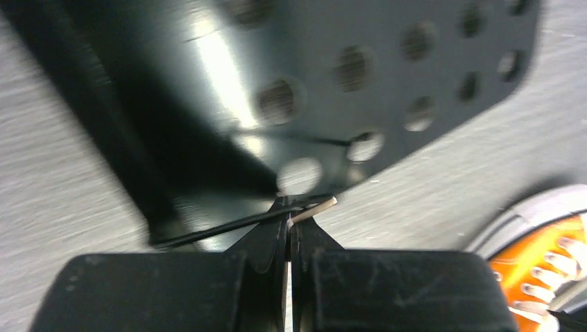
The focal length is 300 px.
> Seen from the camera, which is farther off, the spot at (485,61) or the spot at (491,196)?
The spot at (491,196).
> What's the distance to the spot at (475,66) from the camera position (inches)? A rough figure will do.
8 in.
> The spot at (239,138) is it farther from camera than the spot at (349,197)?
No.
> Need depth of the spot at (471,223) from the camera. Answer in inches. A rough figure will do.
11 in.
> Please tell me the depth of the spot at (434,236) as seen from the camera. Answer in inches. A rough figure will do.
11 in.
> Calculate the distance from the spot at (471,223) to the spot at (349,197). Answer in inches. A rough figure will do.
5 in.
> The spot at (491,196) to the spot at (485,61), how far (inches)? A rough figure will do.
5 in.
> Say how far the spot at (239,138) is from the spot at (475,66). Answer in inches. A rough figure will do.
6 in.
